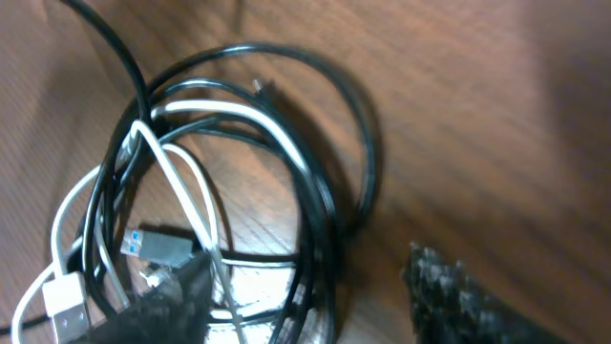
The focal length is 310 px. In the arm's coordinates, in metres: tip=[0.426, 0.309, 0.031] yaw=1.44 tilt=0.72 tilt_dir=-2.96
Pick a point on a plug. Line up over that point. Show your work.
Plug: pixel (64, 294)
Where the gripper would land: (320, 277)
Gap right in the picture ≈ -0.119 m
Gap up in the picture ≈ -0.011 m
Picture right, in the arm's axes = (cos(yaw), sin(yaw)) = (cos(1.44), sin(1.44)) = (0.130, 0.991)
Picture up, in the arm's axes = (-sin(yaw), cos(yaw)) = (-0.991, 0.130)
Move = gap right · picture right + gap up · picture up = -0.119 · (0.130, 0.991) + (-0.011) · (-0.991, 0.130) = (-0.005, -0.119) m
Goal = tip + move = (0.426, 0.309) + (-0.005, -0.119) = (0.421, 0.190) m
Distance to move = √((-0.005)² + (-0.119)²) = 0.119 m
Already lined up (within 0.02 m)? 0.119 ≥ 0.02, so no
